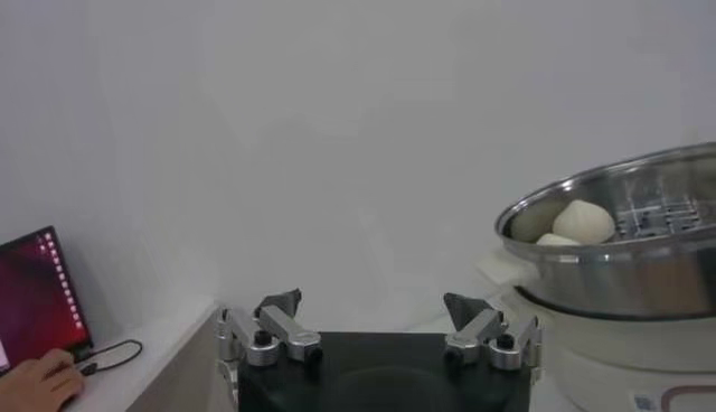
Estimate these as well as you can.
> Is it the spot at pixel (685, 157) or the spot at pixel (347, 29) that's farther from the camera?
The spot at pixel (347, 29)
> How far does the camera sit from the spot at pixel (132, 235) (cm)?
72.9 cm
> How far from the camera would you say the spot at pixel (169, 29) is (cm)?
67.7 cm
> Which one is more in the foreground, the spot at pixel (577, 347) or the spot at pixel (232, 187)?
The spot at pixel (577, 347)
> Estimate, in the real 3D scene, the distance from the spot at pixel (76, 264) to the spot at pixel (347, 29). Give it in cm.
70.5 cm
